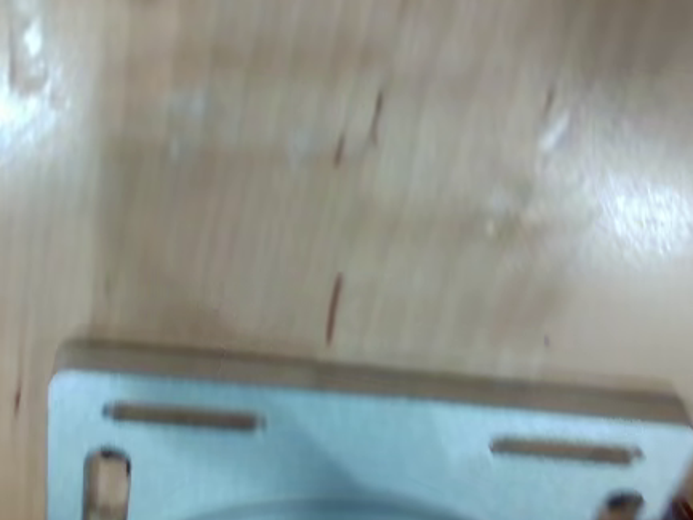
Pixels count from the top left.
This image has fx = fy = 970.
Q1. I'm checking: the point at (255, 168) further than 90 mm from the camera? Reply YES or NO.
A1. YES

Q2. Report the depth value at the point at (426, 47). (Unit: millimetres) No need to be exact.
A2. 148 mm

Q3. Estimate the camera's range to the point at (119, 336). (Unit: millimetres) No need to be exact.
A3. 174 mm

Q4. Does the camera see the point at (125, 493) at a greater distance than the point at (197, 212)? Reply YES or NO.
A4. YES

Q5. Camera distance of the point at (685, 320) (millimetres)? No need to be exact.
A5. 183 mm

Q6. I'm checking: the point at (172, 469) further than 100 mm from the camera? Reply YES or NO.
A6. YES

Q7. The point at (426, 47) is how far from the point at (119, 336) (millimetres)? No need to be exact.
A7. 75 mm

